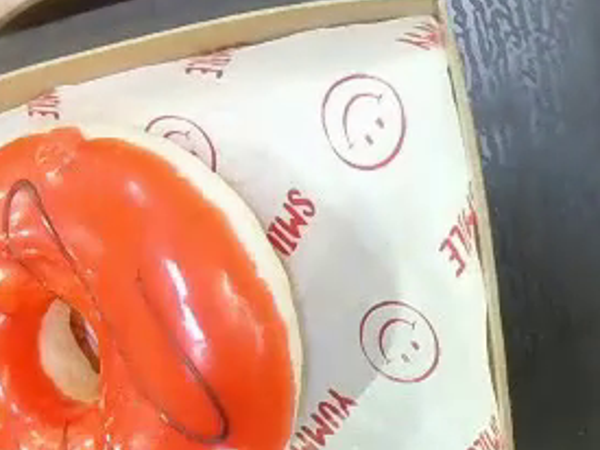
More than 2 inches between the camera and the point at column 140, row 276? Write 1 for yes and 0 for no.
1
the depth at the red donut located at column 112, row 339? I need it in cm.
The z-distance from the camera to the red donut located at column 112, row 339 is 14 centimeters.
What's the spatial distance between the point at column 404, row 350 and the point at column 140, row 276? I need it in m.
The direct distance between the point at column 404, row 350 and the point at column 140, row 276 works out to 0.05 meters.
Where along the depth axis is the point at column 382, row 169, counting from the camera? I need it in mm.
The point at column 382, row 169 is at a depth of 151 millimeters.
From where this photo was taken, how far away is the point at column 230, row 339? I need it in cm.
The distance between the lens and the point at column 230, row 339 is 13 centimeters.
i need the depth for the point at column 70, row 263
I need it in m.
The camera sees the point at column 70, row 263 at a depth of 0.14 meters.
